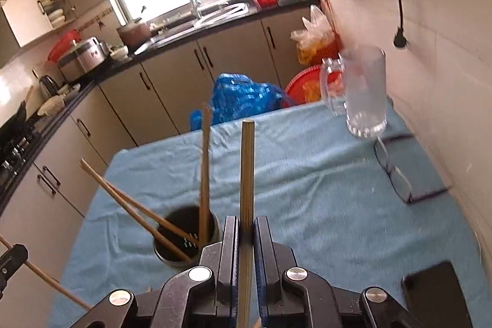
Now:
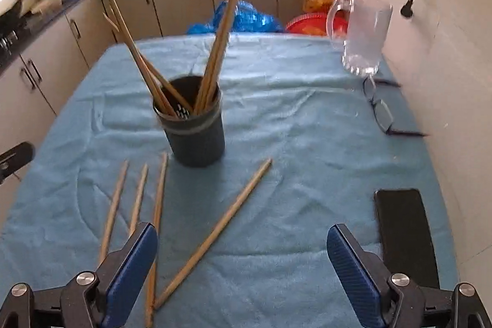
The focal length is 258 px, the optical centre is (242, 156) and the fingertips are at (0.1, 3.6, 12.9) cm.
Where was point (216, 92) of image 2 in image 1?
[214, 223]
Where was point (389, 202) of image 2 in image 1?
[419, 286]
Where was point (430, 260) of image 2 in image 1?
out of view
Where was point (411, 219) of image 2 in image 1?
[444, 296]
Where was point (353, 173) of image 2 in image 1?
[378, 263]
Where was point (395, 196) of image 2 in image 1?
[424, 276]
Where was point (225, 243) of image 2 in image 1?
out of view
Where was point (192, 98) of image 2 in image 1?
[194, 230]
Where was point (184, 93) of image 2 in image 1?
[185, 226]
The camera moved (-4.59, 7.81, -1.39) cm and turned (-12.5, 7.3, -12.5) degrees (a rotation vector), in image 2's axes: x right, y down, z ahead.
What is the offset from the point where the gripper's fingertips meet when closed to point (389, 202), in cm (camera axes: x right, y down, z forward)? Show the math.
Match in image 1: (419, 286)
Lens distortion: too large to triangulate
Depth by eye ≈ 28.9 cm
Right of the camera ≈ 19.0 cm
Down from the camera ≈ 5.9 cm
From the fingertips = (right, down, depth) - fingertips = (19.0, 5.9, 28.9) - (0.1, 3.6, 12.9) = (18.9, 2.3, 16.0) cm
Between the fingers? no
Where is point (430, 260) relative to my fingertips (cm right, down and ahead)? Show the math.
Match in image 1: out of view, so can't triangulate
Depth by eye ≈ 23.4 cm
Right of the camera ≈ 23.2 cm
Down from the camera ≈ 12.8 cm
From the fingertips = (right, down, depth) - fingertips = (23.2, 12.8, 23.4) - (0.1, 3.6, 12.9) = (23.1, 9.2, 10.5) cm
Between the fingers? no
